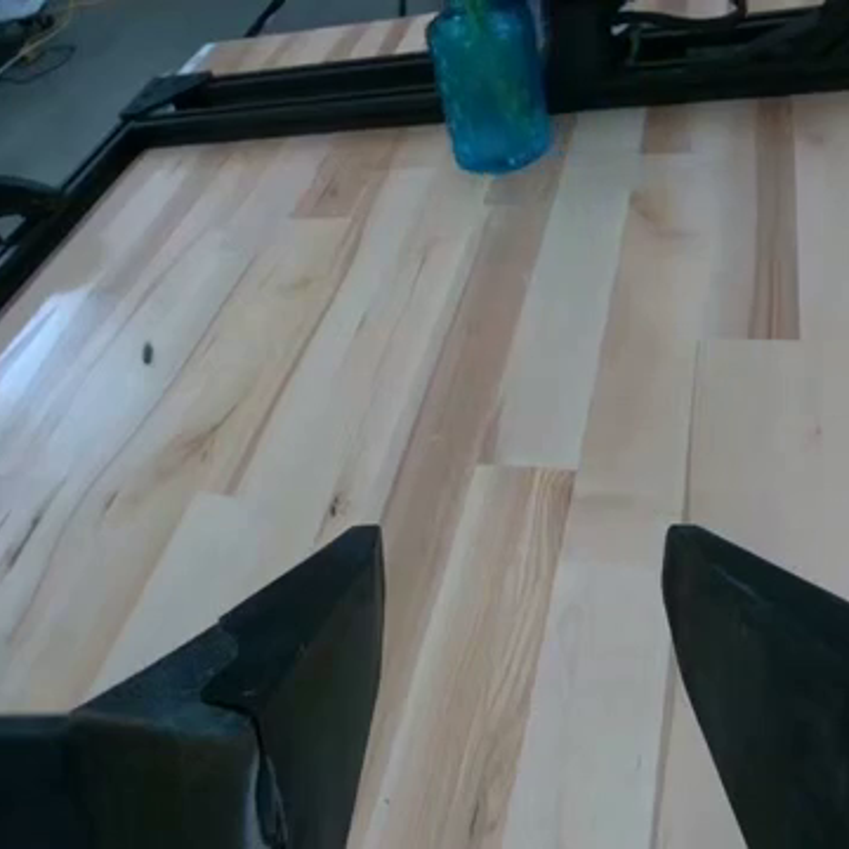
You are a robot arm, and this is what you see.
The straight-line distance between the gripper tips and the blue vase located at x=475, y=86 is 0.419m.
